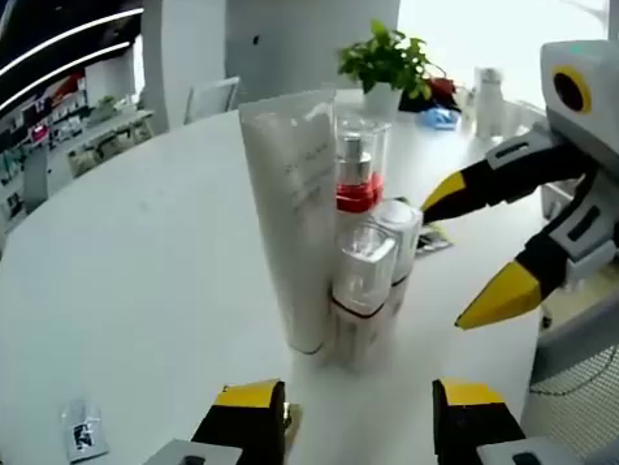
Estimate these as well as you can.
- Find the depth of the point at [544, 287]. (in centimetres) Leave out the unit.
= 8.9
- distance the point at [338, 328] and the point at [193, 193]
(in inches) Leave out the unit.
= 15.3
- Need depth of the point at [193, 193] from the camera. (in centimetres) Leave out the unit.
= 45.2
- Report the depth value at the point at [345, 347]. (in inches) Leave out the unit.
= 6.7
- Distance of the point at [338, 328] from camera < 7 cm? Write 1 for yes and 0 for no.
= 0
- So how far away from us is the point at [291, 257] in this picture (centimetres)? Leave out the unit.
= 12.4
